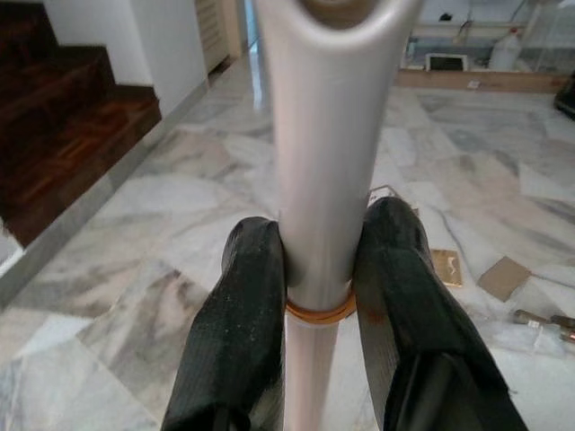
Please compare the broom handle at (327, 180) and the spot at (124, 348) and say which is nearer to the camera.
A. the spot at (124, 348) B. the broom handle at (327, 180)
B.
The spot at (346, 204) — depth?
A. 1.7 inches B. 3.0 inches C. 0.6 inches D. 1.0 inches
B.
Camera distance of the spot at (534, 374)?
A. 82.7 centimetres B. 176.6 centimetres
A.
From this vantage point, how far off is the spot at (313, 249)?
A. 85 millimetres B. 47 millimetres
A.
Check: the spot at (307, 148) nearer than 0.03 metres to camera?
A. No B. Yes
A.
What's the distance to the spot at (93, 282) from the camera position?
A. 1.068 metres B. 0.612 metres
A.
